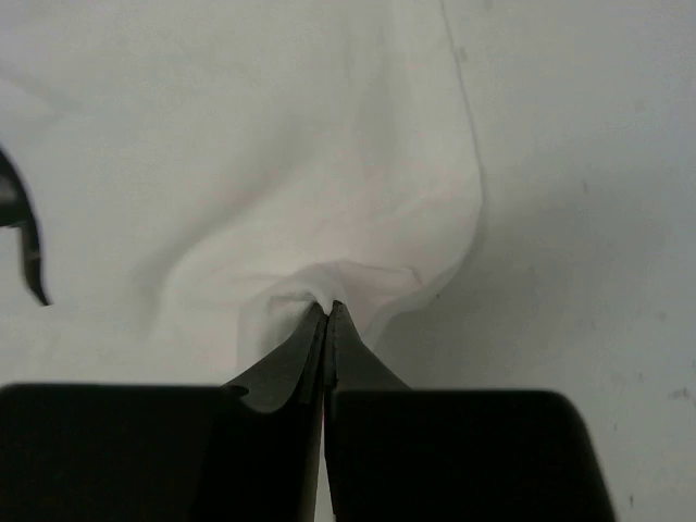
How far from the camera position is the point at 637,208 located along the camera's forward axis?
0.17 meters

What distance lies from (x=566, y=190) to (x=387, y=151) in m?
0.08

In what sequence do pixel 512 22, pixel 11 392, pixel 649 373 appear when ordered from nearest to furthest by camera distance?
pixel 11 392
pixel 512 22
pixel 649 373

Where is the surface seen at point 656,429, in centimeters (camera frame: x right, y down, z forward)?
(13.8, 7.3, 18.9)

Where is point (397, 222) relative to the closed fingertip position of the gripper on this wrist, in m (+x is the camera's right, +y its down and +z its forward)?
(0.027, -0.035, 0.029)

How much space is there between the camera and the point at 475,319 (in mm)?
186

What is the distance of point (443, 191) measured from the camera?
0.574 feet

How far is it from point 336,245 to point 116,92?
0.374 feet

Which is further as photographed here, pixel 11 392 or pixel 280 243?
pixel 280 243

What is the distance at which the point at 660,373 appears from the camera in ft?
0.61

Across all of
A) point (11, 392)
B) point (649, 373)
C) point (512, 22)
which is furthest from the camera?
point (649, 373)

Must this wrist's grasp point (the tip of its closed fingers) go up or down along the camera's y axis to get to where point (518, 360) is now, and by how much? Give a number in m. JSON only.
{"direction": "down", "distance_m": 0.025}

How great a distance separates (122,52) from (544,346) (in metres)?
0.22

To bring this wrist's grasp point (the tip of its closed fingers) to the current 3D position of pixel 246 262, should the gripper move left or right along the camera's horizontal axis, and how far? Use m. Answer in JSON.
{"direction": "left", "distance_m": 0.038}

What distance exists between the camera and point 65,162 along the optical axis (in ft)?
0.61

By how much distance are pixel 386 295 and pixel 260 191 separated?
0.227ft

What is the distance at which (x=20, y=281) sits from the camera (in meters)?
0.20

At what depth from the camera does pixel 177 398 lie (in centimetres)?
3.3

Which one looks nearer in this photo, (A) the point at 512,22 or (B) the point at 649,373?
(A) the point at 512,22

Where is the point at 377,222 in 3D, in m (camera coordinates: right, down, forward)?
(0.012, -0.019, 0.179)

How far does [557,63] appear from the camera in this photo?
16.7 centimetres

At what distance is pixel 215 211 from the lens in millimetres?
183

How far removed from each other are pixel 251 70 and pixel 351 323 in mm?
117

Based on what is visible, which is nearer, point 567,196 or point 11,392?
point 11,392

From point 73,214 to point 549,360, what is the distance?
0.22 meters

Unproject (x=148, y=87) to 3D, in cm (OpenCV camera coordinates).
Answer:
(-8.5, -7.6, 17.8)

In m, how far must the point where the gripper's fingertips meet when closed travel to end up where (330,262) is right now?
0.04
